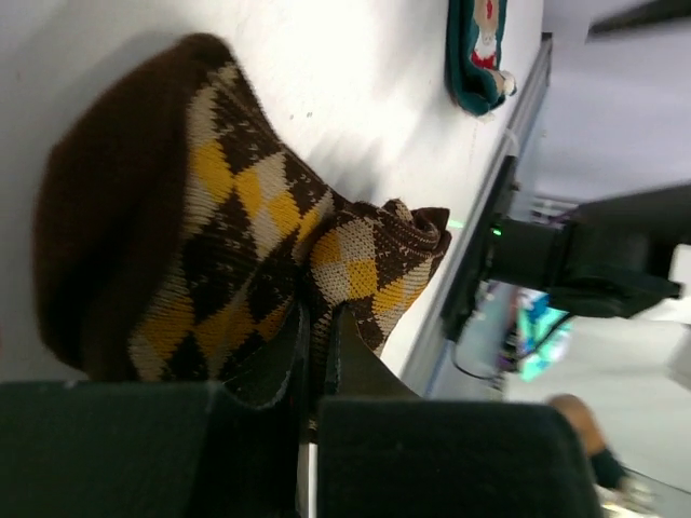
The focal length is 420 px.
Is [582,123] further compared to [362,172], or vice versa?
[582,123]

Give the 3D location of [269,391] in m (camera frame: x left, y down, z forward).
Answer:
(0.013, 0.023, 0.073)

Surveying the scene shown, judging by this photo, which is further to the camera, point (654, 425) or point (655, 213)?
point (654, 425)

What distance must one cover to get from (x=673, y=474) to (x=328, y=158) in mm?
1289

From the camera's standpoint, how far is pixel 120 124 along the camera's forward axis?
0.286 feet

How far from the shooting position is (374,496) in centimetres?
2.9

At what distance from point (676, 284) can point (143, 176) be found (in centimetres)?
37.2

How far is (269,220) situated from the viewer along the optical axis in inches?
4.64

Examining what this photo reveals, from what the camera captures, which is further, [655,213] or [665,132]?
[665,132]

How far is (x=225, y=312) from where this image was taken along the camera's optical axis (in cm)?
10.6

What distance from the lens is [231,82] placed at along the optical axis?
0.11 meters

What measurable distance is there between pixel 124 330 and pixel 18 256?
24 millimetres

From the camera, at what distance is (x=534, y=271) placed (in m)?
0.38

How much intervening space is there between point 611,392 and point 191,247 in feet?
3.80

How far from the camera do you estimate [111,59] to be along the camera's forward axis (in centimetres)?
8.8

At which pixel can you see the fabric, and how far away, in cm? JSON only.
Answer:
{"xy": [232, 231], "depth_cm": 10.6}

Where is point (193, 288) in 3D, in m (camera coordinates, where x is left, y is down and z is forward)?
(0.035, 0.006, 0.098)

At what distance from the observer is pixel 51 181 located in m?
0.08
